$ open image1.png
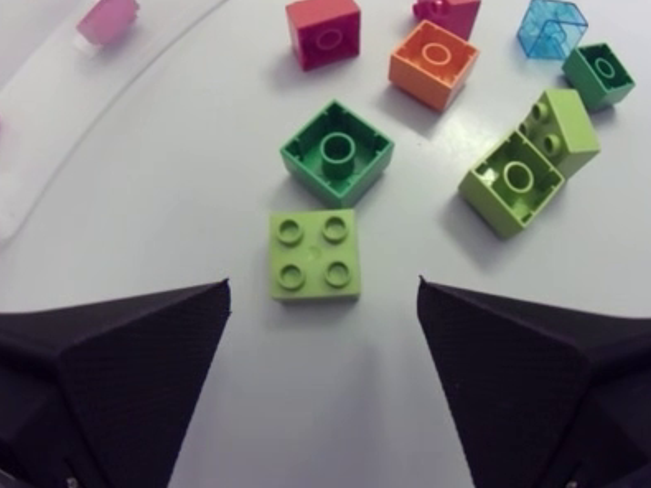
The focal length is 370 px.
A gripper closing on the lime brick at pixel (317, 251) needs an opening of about 3.2 centimetres.
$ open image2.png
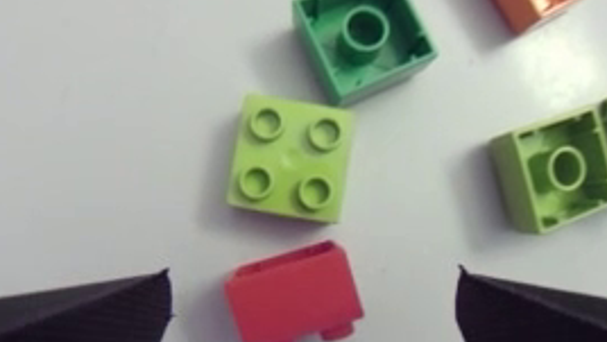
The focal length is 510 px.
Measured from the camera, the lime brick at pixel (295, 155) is 14.0 centimetres away.
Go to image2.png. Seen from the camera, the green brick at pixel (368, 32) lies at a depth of 15.2 centimetres.
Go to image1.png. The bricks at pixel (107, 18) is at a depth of 19.5 centimetres.
